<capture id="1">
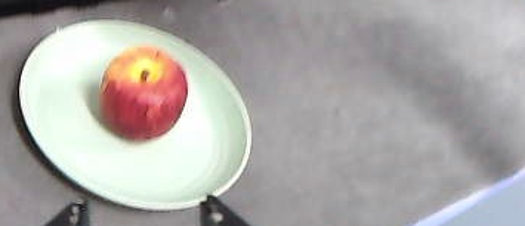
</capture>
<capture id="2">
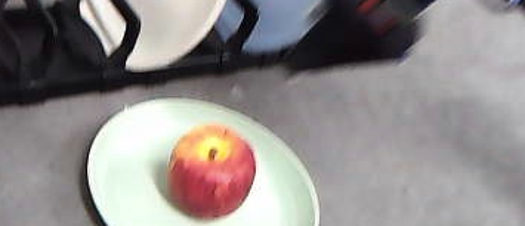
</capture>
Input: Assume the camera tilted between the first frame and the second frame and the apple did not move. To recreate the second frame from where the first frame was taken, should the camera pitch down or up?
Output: Up.
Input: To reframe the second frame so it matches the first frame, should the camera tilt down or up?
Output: Down.
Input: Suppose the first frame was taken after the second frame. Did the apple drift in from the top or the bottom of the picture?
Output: The bottom.
